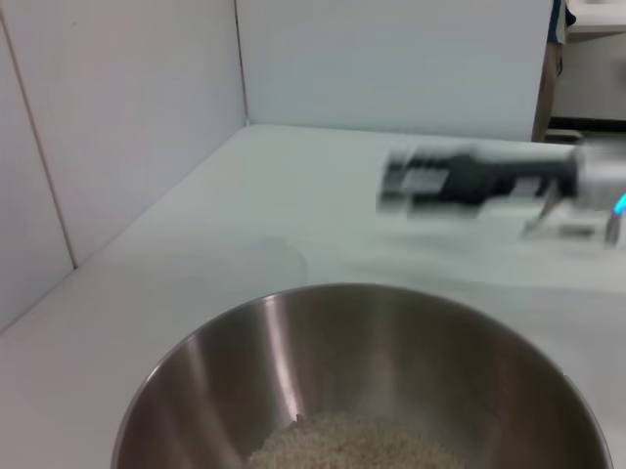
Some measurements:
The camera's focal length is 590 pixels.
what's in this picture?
a shiny metal bowl with pale grain-like stuff in it sits on a white surface with white panels around it, and a blurry black and silver object is off to the right.
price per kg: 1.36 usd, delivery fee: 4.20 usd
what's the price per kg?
the price per kg is 1.36 usd.
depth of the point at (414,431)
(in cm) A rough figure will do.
Approximately 37 cm.
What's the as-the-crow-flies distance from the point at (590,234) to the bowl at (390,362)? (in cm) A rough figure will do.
30 cm or so.
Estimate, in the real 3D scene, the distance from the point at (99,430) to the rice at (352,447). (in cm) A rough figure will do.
My estimate is 17 cm.
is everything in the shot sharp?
no, the black and silver object on the right is quite blurry.
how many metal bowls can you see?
there's one metal bowl.
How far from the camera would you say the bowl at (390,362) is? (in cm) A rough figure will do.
38 cm.
